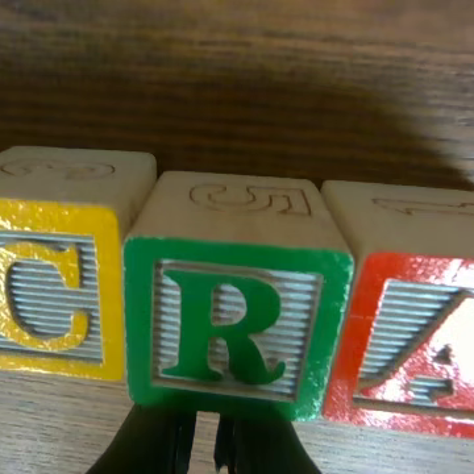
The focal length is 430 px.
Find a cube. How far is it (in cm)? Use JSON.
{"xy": [24, 223], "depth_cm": 5.8}
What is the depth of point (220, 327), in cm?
6.1
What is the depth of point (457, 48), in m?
0.07
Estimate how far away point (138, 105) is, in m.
0.08
